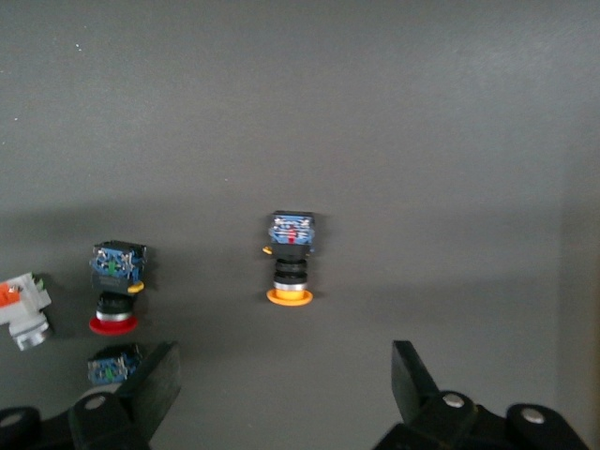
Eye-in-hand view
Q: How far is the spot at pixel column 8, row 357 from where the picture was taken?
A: It's about 359 millimetres away.
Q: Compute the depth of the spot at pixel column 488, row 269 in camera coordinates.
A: That's 329 millimetres.
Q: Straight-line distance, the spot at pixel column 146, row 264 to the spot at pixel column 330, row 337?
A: Best guess: 186 millimetres.
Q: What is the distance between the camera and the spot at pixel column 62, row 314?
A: Around 349 millimetres.
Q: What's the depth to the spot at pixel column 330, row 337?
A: Close to 346 millimetres.
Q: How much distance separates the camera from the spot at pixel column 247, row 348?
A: The depth is 351 millimetres.
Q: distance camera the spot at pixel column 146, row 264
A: The spot at pixel column 146, row 264 sits about 338 millimetres away.
